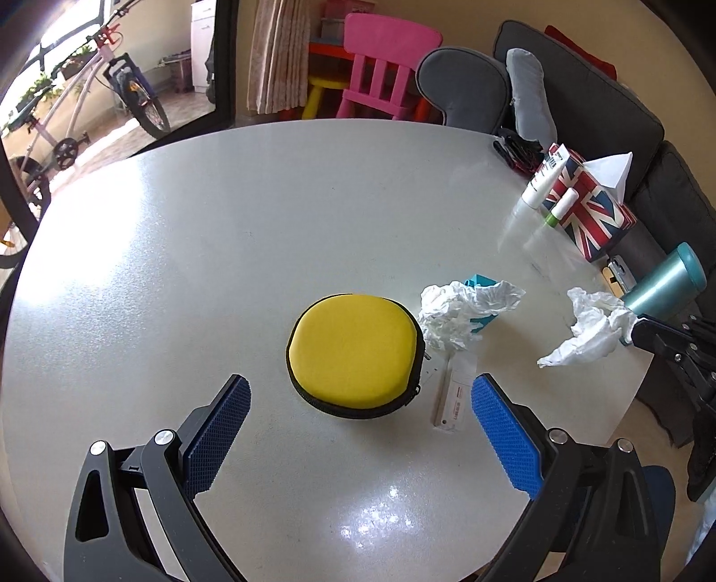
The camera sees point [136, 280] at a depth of 17 cm.
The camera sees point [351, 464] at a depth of 14 cm.
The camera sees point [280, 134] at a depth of 31 cm.
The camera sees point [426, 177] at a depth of 31 cm.
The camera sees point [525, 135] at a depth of 46 cm.
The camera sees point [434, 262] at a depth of 24 cm.
